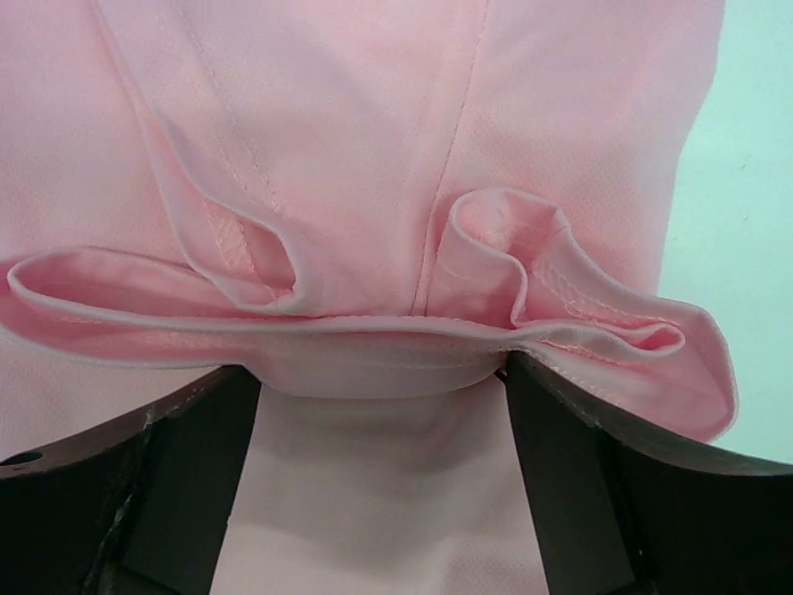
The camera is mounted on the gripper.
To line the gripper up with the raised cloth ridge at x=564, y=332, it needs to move 0.05 metres to the right.
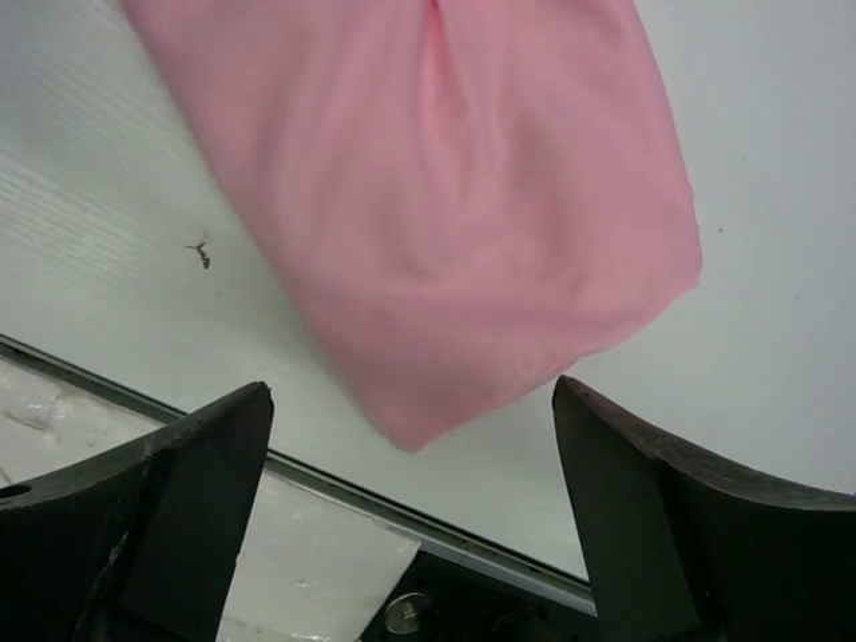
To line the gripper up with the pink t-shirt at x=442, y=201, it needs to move 0.01 metres to the right.
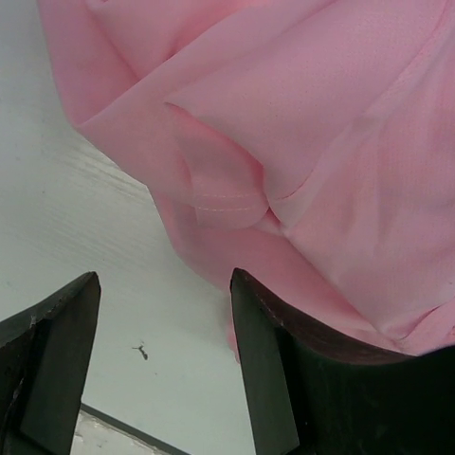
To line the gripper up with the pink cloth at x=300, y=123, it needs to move 0.05 metres to the right.
